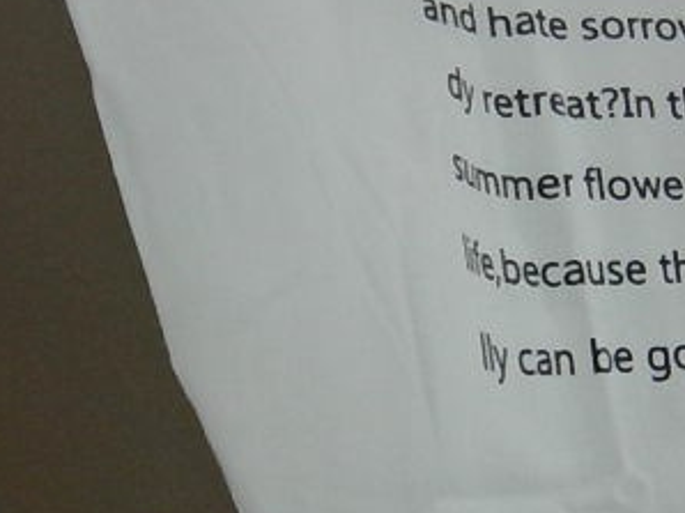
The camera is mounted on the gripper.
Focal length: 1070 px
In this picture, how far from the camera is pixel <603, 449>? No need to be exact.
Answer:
It's roughly 10 inches from the lens.
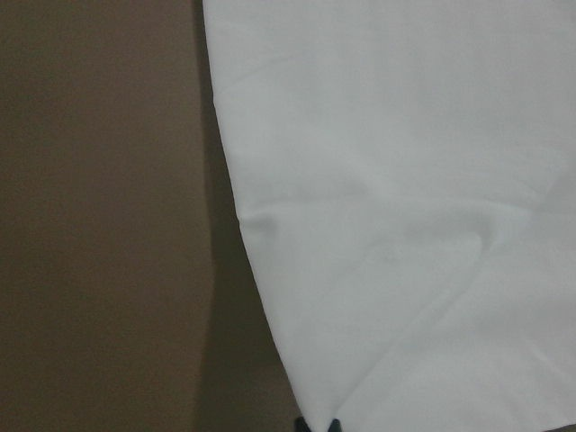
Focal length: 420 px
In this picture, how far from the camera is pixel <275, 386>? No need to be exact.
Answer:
It's roughly 8 inches from the lens.
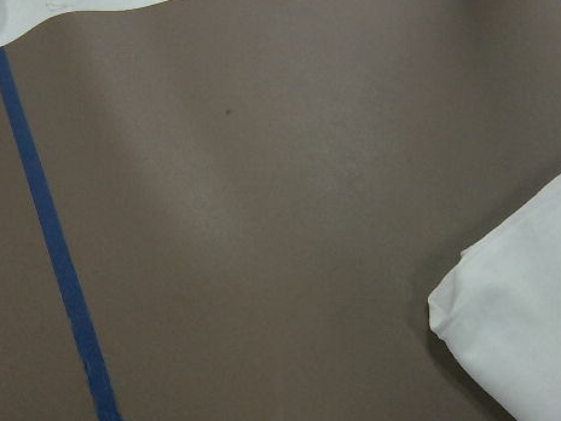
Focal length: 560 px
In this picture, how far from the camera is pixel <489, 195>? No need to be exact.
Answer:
It's roughly 13 inches from the lens.
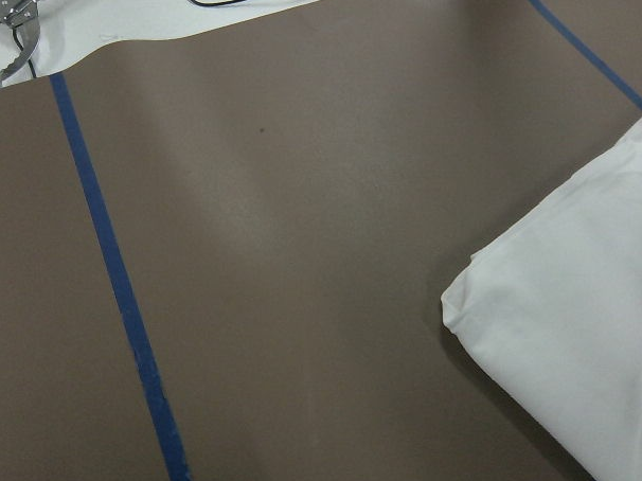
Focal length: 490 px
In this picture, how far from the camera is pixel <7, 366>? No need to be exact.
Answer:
It's roughly 10 inches from the lens.
